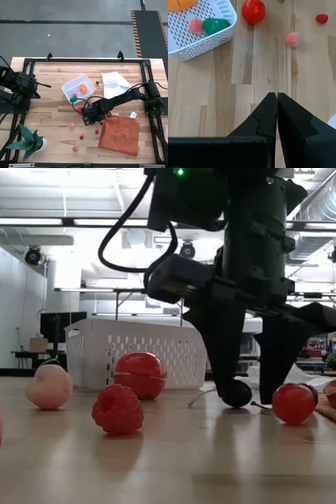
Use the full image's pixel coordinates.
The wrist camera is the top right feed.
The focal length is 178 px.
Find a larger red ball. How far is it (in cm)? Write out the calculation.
Pixel: (252, 10)
Edges: (241, 10), (265, 10)
Apparent size = 265 - 241 = 24 px
Actual size ≈ 5.3 cm
Distance = focal length · actual size / apparent size = 178 · 5.3 / 24 = 39.3 cm
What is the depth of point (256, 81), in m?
0.387
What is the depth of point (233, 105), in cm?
36.9
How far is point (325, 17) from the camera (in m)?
0.431
